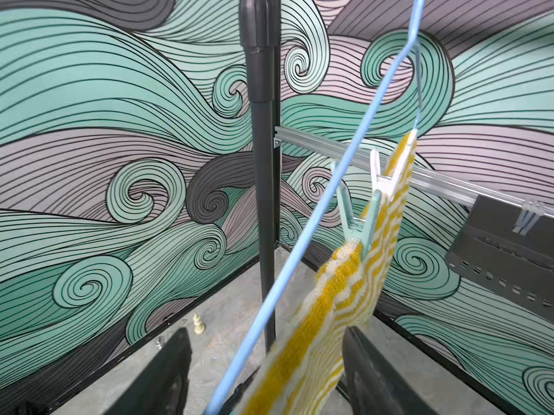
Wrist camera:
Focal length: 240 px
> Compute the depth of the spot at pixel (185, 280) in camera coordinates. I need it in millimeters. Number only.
676
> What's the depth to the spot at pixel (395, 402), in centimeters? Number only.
6.5
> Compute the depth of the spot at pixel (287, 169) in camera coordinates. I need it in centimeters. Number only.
73.3
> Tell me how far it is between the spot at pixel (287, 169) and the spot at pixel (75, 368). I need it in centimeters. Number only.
71.1
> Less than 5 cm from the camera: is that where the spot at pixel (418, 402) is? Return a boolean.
False
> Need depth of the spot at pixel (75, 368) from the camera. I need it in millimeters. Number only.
522
